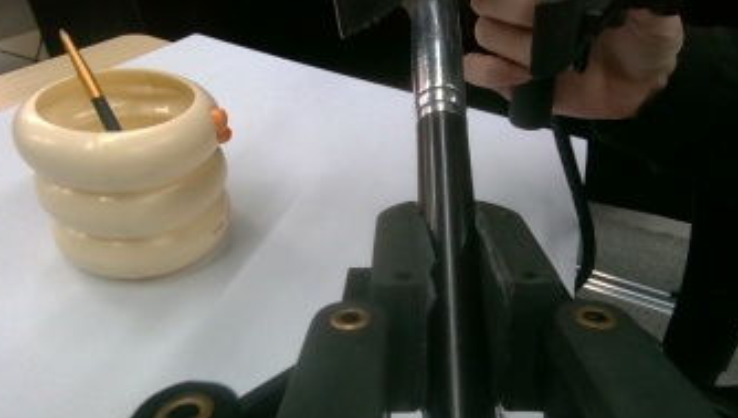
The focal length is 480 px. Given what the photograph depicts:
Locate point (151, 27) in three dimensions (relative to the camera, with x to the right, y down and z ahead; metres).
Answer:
(-0.613, -0.514, 1.399)

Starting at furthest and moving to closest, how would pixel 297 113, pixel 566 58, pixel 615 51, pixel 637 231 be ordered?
pixel 637 231 > pixel 297 113 > pixel 615 51 > pixel 566 58

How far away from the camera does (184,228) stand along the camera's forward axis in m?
0.293

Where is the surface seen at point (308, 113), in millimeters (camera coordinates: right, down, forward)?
(-60, -96, 492)

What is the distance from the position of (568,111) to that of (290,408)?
295 millimetres

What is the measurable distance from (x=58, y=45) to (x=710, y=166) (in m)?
1.498

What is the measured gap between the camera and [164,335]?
0.273 m

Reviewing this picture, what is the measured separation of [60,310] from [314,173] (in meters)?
0.203

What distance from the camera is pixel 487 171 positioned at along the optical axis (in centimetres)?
43.9

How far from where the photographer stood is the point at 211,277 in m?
0.309

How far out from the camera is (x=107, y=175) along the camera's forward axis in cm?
25.0

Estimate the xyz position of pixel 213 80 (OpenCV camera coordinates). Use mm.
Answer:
(-167, -139, 531)

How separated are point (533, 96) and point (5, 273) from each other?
0.328 m

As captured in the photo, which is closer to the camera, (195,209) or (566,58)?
(566,58)

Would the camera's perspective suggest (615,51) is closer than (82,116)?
Yes

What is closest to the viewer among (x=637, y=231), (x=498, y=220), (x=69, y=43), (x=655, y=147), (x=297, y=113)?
(x=498, y=220)

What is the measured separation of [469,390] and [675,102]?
0.289 m

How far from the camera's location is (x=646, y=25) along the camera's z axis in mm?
222

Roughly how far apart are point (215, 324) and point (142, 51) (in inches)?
17.81

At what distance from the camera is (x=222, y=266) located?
31.8 cm

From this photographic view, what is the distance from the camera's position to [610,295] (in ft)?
4.239

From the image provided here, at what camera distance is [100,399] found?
241 millimetres

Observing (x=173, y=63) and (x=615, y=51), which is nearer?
(x=615, y=51)
